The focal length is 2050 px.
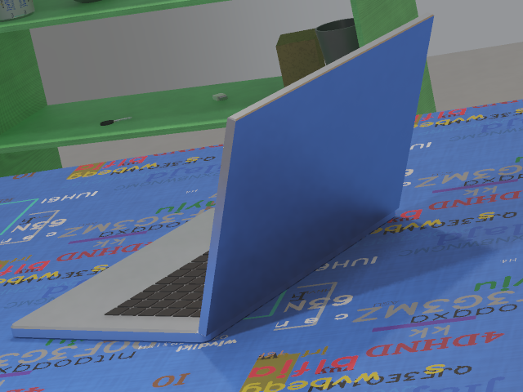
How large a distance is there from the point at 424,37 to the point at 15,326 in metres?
0.449

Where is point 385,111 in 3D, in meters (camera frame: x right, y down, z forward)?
(0.111, -0.076, 1.840)

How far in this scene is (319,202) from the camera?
1.790 m

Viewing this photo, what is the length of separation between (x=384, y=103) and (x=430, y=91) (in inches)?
60.98

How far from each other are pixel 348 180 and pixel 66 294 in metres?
0.282

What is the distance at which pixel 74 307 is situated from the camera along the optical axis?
183.6cm

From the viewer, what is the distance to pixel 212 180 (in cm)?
222.9

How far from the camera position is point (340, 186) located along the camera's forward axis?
1816mm

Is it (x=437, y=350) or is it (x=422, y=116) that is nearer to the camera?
(x=437, y=350)

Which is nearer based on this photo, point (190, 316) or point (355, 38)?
point (190, 316)

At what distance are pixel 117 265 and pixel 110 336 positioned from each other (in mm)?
192

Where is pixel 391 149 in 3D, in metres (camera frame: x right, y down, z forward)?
(0.120, -0.043, 1.883)

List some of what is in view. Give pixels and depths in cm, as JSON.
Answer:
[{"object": "laptop", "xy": [269, 207], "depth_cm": 171.0}]

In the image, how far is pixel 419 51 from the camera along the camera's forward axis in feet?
6.094

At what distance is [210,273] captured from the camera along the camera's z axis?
1.671m

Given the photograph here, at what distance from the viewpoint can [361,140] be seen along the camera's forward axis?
181.9 centimetres

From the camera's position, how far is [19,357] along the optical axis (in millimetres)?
1770

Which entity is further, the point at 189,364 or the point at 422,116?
the point at 422,116
